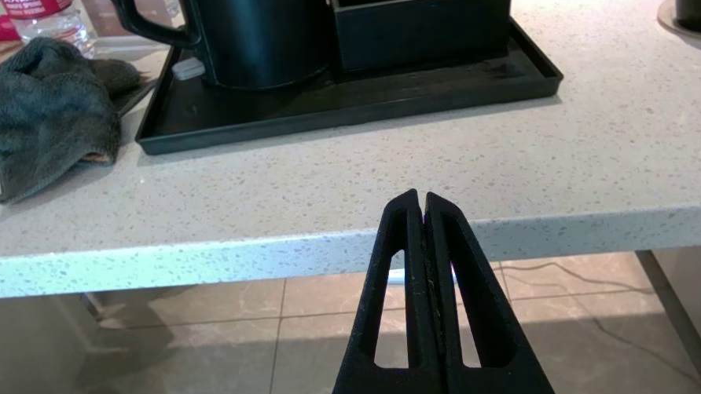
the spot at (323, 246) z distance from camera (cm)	34
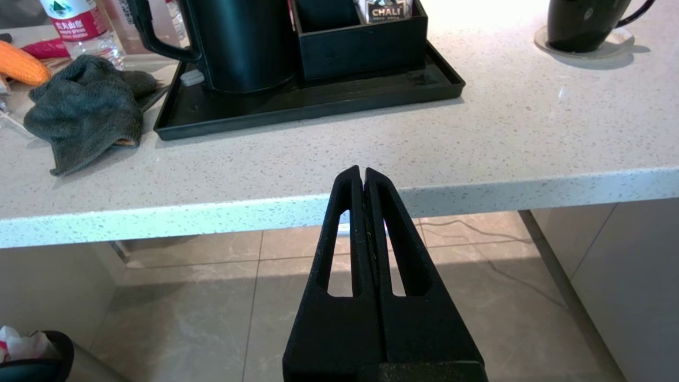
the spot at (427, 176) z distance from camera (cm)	35
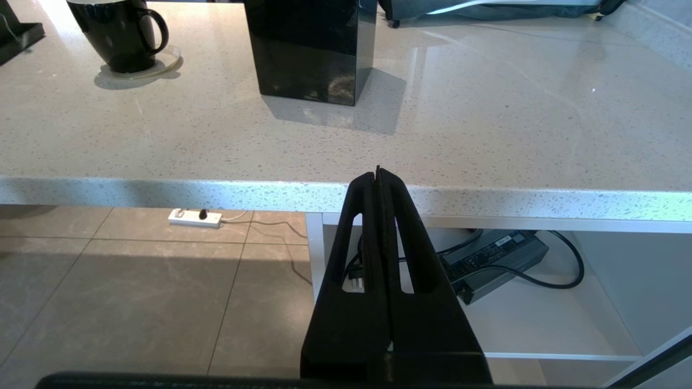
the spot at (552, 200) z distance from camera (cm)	33
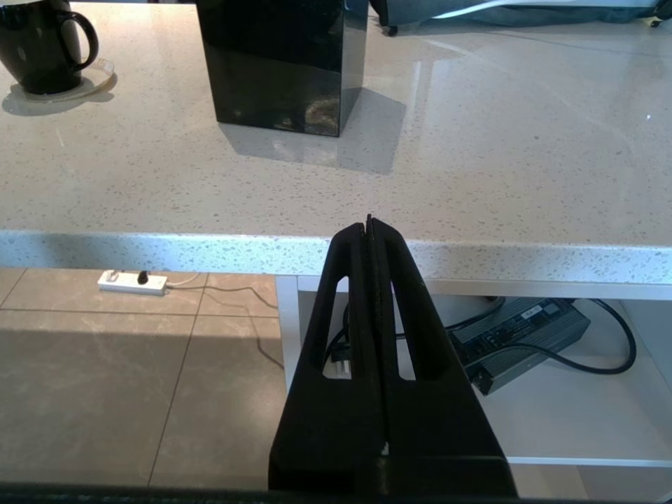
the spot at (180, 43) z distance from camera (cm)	57
